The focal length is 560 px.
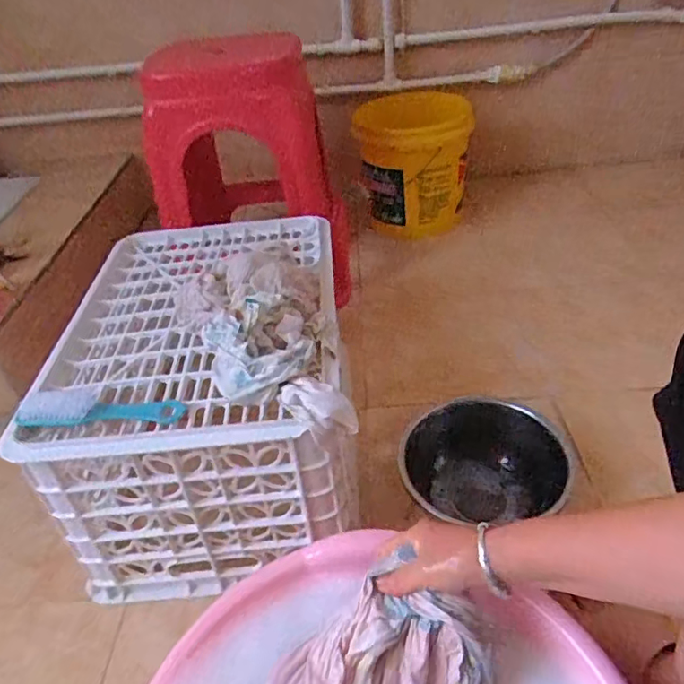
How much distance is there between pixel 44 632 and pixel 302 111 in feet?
3.283

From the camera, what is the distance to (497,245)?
4.638 feet

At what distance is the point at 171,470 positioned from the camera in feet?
1.854

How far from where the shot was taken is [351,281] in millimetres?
1236

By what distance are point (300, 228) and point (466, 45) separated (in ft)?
3.235

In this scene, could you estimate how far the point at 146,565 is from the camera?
65.9cm

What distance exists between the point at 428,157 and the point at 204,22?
2.254 ft

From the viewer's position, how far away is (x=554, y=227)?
4.571ft

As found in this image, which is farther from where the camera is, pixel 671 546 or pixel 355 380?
pixel 355 380

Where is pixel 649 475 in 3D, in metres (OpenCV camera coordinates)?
(0.435, 0.189, 0.790)

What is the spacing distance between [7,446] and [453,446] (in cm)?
53.9

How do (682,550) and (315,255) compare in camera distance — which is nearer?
(682,550)

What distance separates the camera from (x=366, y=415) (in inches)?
35.52

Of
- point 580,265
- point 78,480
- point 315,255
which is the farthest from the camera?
point 580,265

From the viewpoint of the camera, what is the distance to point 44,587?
709 millimetres

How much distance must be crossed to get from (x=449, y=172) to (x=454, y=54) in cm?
47.8

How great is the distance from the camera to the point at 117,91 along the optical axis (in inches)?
57.18

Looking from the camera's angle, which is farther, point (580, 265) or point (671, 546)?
point (580, 265)

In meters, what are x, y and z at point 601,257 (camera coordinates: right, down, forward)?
(0.652, -0.212, 1.404)

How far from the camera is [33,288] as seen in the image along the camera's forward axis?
1013mm

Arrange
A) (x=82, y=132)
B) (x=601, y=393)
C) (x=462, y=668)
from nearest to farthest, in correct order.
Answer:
(x=462, y=668)
(x=601, y=393)
(x=82, y=132)

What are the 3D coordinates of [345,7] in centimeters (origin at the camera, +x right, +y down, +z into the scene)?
(0.8, -78.8, 131.3)

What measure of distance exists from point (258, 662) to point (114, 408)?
0.276 meters
